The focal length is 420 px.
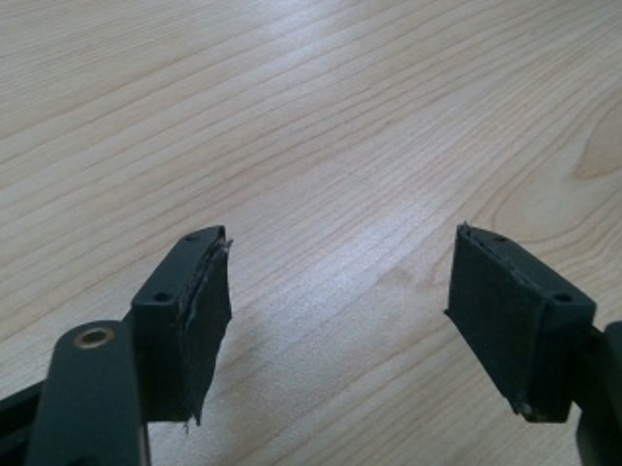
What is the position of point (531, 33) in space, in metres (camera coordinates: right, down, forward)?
(0.097, -0.088, 0.187)

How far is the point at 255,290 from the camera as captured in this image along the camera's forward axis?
128 millimetres

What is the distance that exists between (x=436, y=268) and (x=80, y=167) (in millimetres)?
126

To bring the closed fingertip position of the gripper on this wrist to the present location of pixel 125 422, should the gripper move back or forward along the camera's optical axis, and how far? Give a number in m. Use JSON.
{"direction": "back", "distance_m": 0.066}

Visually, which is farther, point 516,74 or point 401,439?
point 516,74

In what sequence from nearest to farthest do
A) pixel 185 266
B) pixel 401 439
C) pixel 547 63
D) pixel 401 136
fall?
1. pixel 185 266
2. pixel 401 439
3. pixel 401 136
4. pixel 547 63

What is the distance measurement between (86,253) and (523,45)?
19.2 cm

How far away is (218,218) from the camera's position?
0.139m

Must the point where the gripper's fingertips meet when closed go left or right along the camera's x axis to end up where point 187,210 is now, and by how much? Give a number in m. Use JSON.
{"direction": "left", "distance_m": 0.047}

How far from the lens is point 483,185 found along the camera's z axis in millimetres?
150

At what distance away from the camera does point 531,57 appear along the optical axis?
0.181 m

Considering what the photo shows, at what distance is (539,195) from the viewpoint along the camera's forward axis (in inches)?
5.88

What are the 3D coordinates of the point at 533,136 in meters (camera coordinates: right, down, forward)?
(0.084, -0.036, 0.161)

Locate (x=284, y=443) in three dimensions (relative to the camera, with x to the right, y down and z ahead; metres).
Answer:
(-0.007, 0.055, 0.109)

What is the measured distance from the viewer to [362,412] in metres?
0.114

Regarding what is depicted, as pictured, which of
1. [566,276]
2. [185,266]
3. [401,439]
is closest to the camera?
[185,266]

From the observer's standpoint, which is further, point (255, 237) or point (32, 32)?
point (32, 32)

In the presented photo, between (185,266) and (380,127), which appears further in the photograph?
(380,127)

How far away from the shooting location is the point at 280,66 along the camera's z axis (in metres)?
0.172

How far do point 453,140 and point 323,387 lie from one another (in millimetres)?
101

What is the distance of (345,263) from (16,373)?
99 mm

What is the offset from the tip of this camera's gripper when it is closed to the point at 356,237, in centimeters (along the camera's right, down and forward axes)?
(0.9, -0.5, 2.5)

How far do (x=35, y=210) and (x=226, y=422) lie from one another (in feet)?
0.309

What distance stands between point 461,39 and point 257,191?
11.6 cm

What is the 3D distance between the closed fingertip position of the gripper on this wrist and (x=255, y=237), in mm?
34

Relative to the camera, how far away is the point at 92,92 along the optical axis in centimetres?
16.2

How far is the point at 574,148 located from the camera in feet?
0.522
